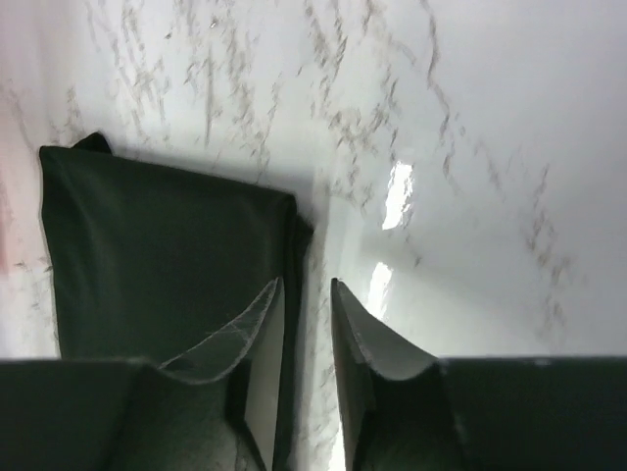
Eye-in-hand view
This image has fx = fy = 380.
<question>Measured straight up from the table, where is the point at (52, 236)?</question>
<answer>3 cm</answer>
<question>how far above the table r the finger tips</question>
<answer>3 cm</answer>
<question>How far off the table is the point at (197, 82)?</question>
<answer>0 cm</answer>
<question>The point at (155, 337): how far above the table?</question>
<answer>2 cm</answer>
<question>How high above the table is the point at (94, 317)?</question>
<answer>3 cm</answer>
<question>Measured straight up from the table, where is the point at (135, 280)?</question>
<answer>2 cm</answer>
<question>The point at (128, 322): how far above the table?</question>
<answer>2 cm</answer>
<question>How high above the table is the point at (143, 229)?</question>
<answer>2 cm</answer>
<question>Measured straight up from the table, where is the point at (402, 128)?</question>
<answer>0 cm</answer>
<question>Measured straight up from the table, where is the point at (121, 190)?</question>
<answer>2 cm</answer>
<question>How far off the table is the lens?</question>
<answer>15 cm</answer>
